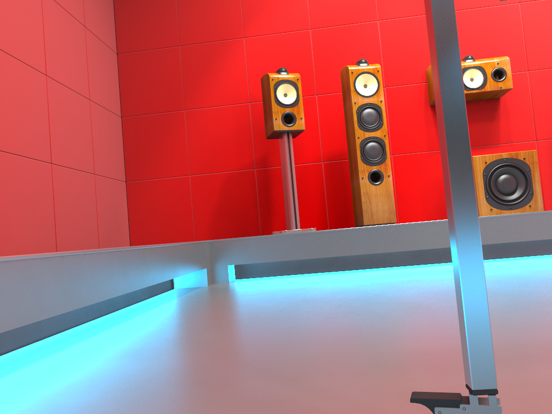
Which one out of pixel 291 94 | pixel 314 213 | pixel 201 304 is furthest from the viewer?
pixel 314 213

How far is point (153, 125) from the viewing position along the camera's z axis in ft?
12.0

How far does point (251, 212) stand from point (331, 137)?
0.80 meters

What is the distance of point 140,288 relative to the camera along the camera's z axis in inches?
66.6

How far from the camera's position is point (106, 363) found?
1048 millimetres

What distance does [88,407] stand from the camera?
2.50ft

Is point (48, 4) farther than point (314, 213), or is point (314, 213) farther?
point (314, 213)

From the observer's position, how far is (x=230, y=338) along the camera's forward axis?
47.1 inches

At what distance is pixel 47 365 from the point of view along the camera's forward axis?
1077mm

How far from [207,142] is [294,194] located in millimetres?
950

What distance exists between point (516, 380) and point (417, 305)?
2.40 feet

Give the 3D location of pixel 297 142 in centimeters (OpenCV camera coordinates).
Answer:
(16, -48, 353)

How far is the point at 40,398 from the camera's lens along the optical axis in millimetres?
836

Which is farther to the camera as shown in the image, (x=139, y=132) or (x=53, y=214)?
(x=139, y=132)

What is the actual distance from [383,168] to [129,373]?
2257 millimetres

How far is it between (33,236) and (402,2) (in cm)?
292

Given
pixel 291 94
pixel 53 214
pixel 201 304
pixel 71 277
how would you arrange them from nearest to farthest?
pixel 71 277 → pixel 201 304 → pixel 53 214 → pixel 291 94

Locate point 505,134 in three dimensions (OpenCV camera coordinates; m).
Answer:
(1.63, -0.51, 3.38)

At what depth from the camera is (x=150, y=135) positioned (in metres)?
3.64

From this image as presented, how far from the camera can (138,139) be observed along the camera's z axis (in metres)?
3.65

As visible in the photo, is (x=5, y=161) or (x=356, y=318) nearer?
(x=356, y=318)

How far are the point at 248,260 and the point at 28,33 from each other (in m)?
1.70

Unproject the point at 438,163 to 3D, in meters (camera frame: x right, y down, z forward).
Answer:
(1.16, -0.31, 3.42)
